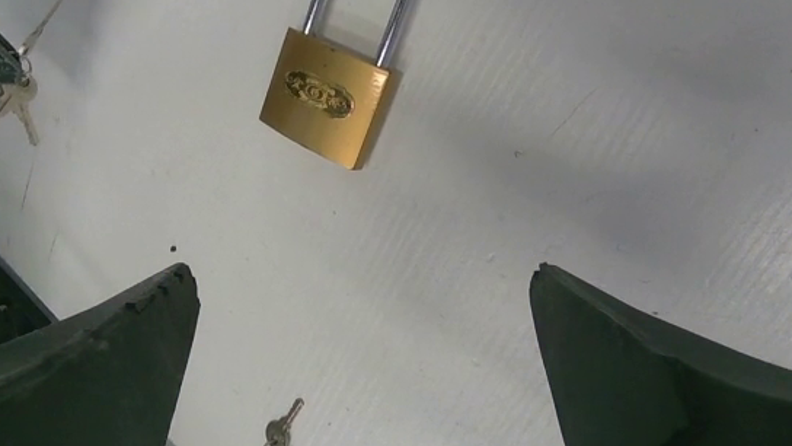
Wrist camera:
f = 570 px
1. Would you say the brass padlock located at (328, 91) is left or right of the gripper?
Left
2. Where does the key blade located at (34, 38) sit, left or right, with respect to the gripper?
Left
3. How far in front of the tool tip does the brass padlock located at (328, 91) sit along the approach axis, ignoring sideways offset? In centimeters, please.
11.3 centimeters
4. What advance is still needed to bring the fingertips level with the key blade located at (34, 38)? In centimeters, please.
23.6 centimeters
